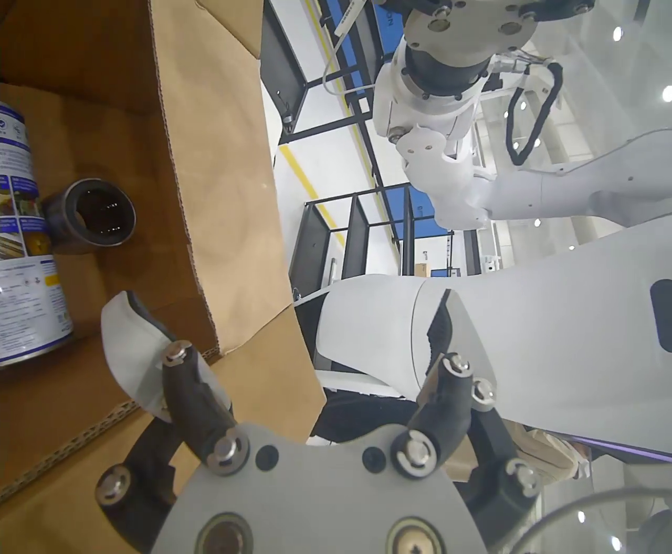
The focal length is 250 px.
Query: Looking at this photo, what's the depth of pixel x=325, y=49? (Unit: centimeters) Answer in JSON.
Result: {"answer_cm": 230.3}
Query: Is pixel x=345, y=339 less than 20 centimeters from the camera? Answer in JSON.
Result: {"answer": false}
Query: Depth estimate for pixel x=219, y=411, please. (Unit: centimeters) Answer in JSON.
Result: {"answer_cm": 7.1}
Query: i need the depth for pixel x=69, y=226
(Unit: centimeters) Answer in JSON.
Result: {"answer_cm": 16.0}
Query: Depth of pixel x=563, y=139 from the viewer? (Unit: centimeters) Answer in JSON.
Result: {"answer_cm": 352.1}
